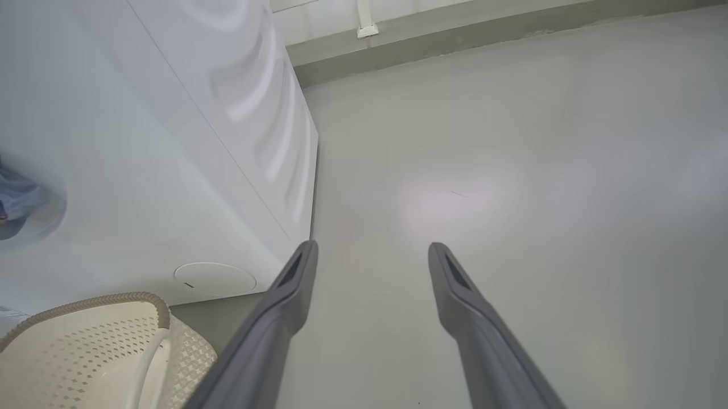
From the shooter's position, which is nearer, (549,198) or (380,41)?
(549,198)

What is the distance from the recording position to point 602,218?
38.1 centimetres

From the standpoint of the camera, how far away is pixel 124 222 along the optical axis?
0.885 ft

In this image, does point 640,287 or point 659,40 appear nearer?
point 640,287

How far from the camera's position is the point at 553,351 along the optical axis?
0.30 meters

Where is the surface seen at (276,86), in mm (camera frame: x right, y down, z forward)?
(-134, -182, 425)

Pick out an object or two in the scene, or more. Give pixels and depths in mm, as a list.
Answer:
- basket [86,353]: 375 mm
- wall skirting [455,34]: 743 mm
- round white cover [215,279]: 366 mm

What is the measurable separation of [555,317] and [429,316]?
14.6cm

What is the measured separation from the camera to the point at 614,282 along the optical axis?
0.33 meters

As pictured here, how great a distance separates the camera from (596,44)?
0.66 m

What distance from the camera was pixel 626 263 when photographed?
13.26 inches

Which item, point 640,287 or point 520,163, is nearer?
point 640,287

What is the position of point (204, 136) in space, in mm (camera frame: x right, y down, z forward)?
(-140, -59, 240)

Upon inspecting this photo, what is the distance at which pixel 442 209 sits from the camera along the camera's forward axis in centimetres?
45.4

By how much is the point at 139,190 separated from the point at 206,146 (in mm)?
72

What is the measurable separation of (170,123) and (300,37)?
0.80 meters

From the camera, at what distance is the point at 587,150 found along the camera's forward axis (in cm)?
46.4

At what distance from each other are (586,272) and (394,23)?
0.82m
